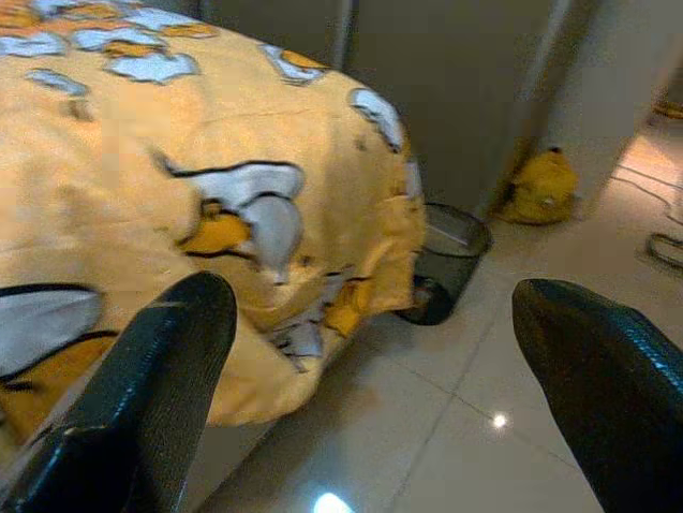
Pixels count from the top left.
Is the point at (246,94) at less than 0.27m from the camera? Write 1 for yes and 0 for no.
0

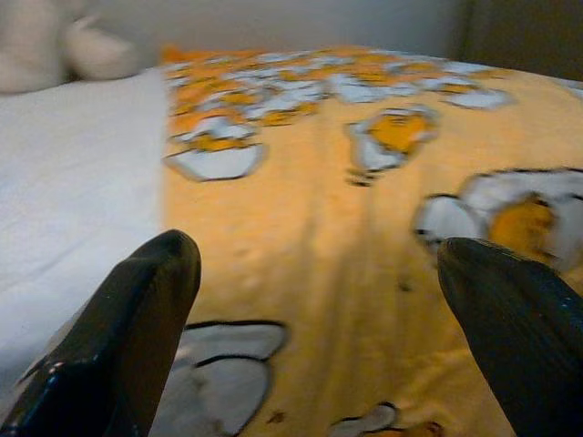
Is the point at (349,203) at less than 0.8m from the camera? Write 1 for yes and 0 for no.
1

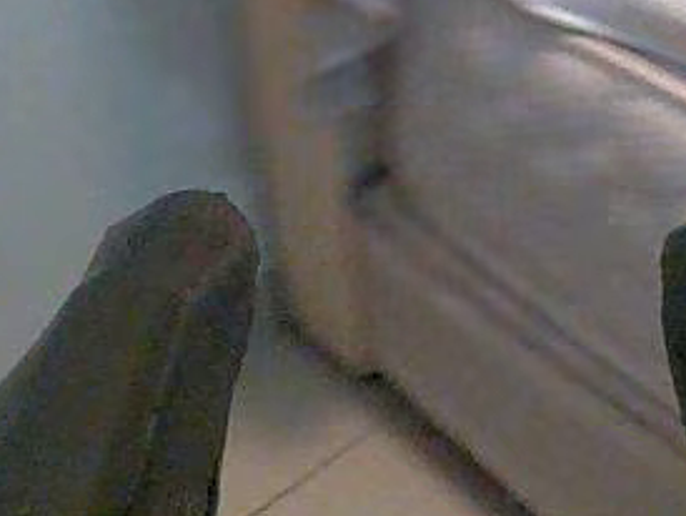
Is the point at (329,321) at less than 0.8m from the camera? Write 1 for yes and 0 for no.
0

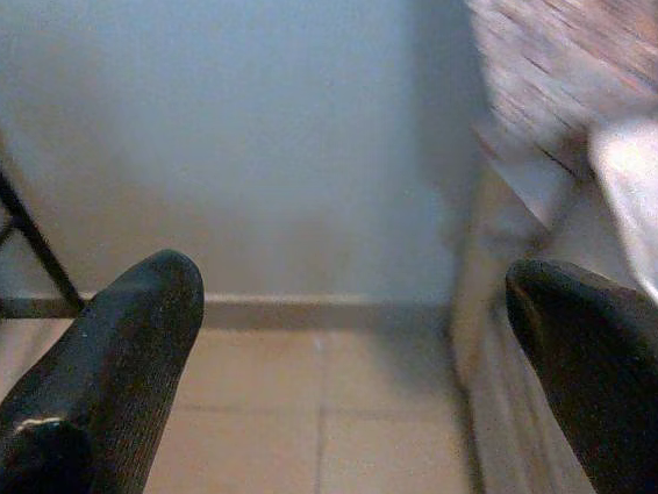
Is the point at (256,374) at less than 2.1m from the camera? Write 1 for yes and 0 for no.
1

